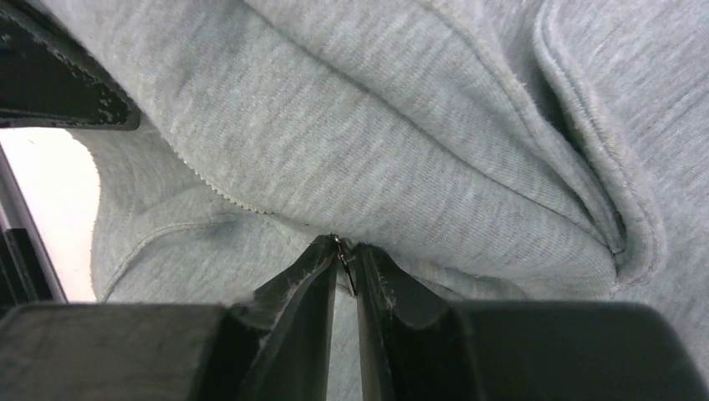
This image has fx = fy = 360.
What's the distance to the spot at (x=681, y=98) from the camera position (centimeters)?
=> 13.1 cm.
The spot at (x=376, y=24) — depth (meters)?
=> 0.082 m.
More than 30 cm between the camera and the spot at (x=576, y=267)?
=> No.
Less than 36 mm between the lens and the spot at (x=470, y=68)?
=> No.
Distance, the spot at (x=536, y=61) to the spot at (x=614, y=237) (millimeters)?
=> 62 mm.
